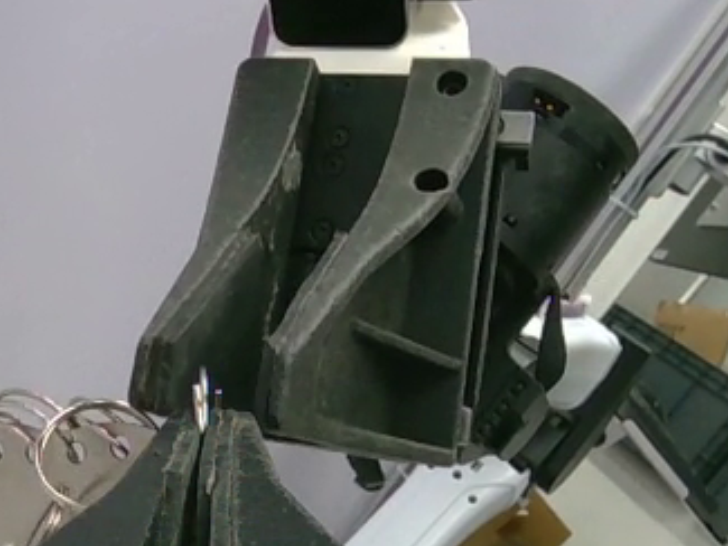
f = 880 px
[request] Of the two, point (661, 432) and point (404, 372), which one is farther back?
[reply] point (661, 432)
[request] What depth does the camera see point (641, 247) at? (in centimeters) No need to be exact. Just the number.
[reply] 94
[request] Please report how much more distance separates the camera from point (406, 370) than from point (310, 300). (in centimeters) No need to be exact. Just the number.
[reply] 4
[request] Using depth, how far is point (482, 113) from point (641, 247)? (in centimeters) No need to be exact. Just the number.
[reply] 77
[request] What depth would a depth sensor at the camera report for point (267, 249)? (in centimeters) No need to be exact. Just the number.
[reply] 20
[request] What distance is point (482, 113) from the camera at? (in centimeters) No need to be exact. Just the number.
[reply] 21
